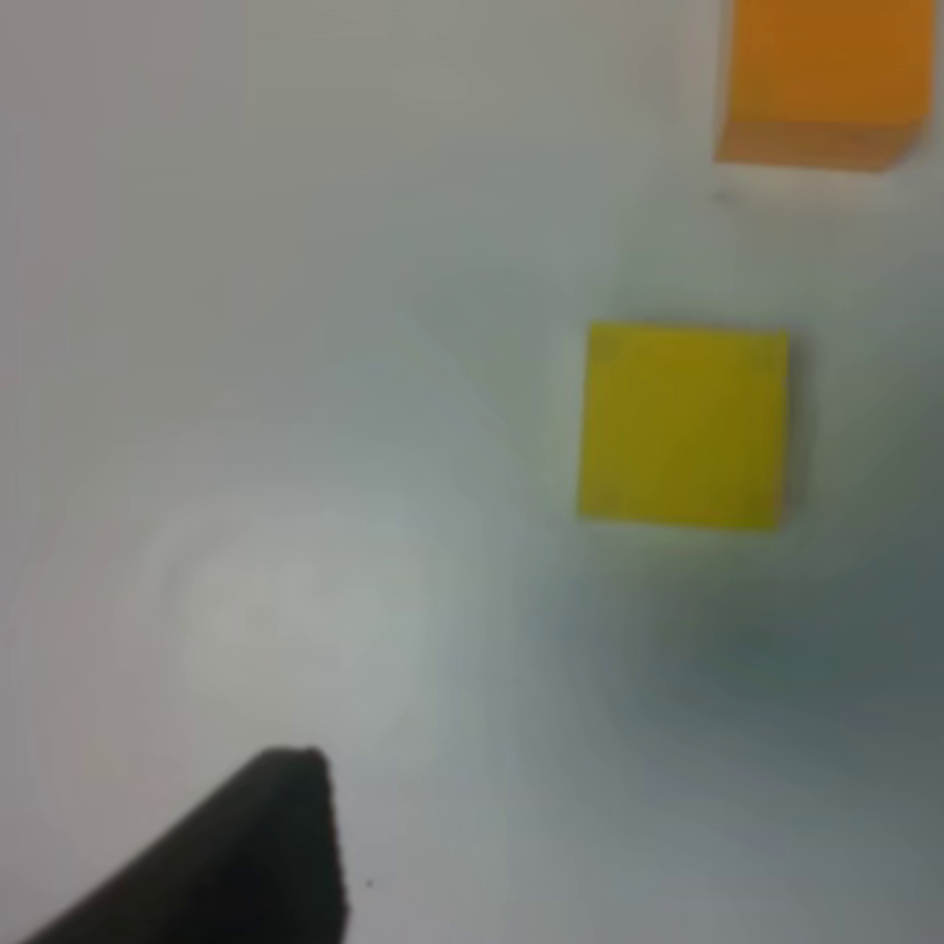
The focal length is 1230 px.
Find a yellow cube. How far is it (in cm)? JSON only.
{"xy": [681, 426], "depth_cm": 24.5}
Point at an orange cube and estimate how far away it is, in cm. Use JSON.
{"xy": [827, 77], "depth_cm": 25.0}
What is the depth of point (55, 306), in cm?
27.7
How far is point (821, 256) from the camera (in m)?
0.289
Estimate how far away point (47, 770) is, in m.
0.273
